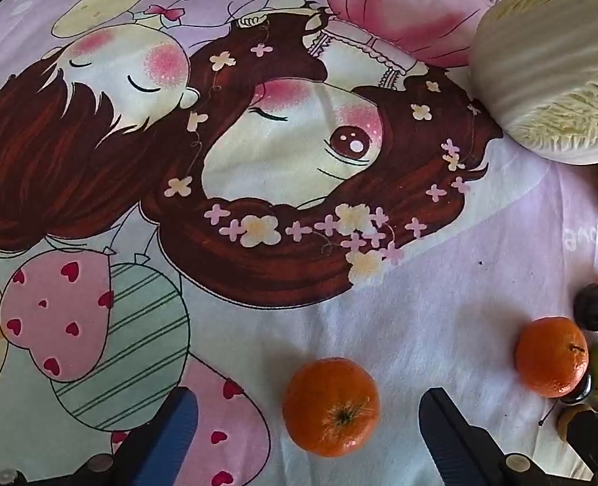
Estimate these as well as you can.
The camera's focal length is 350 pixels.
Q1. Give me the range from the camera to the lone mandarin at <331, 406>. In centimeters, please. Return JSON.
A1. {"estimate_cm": 11}

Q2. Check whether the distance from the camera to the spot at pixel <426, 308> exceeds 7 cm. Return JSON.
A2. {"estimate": true}

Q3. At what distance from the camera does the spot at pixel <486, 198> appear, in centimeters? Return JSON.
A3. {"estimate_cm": 17}

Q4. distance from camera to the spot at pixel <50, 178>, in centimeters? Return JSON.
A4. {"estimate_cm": 14}

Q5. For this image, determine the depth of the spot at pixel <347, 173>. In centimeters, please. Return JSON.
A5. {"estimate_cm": 16}

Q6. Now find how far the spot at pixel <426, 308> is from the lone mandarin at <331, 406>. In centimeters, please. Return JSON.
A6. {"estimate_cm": 7}

